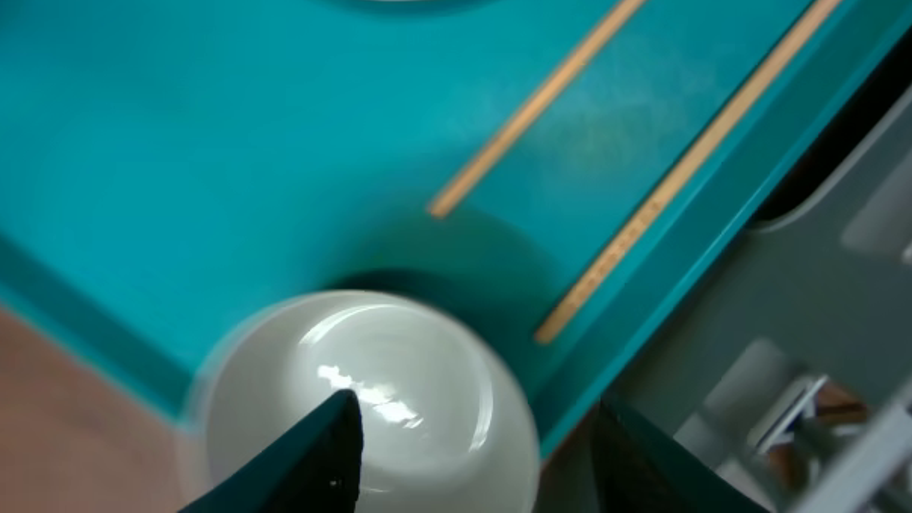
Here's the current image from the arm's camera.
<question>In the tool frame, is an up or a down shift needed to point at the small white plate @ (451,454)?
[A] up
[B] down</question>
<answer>B</answer>
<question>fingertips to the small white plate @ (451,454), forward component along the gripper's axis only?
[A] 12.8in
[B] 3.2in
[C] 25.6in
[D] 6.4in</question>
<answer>B</answer>
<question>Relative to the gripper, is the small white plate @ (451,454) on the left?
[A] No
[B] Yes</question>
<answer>B</answer>
